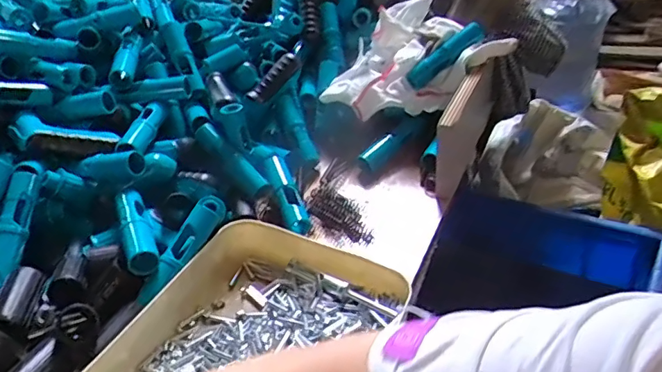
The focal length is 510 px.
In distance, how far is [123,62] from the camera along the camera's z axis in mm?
679

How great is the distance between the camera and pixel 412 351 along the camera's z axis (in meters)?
0.261

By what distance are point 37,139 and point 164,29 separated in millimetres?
259

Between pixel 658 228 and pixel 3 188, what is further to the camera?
pixel 658 228

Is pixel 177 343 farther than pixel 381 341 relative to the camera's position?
Yes

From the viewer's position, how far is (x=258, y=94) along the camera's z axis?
73.3cm

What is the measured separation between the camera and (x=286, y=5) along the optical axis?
87.8cm

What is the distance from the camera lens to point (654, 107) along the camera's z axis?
2.342 feet

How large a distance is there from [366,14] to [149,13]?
1.121 ft

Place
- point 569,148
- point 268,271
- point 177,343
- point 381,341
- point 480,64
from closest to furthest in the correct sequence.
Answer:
point 381,341, point 177,343, point 268,271, point 480,64, point 569,148

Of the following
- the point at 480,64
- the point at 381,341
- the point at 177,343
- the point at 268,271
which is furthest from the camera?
the point at 480,64

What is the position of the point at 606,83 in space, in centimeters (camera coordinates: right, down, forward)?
(90.7, -33.6, 168.8)

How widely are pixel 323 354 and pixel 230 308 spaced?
26.0 centimetres

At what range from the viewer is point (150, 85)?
27.22 inches

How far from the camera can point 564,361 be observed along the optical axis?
21.9cm

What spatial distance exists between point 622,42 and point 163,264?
1770 mm

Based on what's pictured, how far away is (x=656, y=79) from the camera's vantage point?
164.3 centimetres

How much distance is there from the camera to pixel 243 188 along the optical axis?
2.159 feet

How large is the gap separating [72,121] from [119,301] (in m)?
0.269

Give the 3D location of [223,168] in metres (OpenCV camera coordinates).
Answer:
(-0.139, -0.022, 0.662)

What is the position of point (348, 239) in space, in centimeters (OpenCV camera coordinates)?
(2.0, 6.3, 61.0)

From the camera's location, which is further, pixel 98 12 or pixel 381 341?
pixel 98 12

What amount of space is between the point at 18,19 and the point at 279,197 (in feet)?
1.416
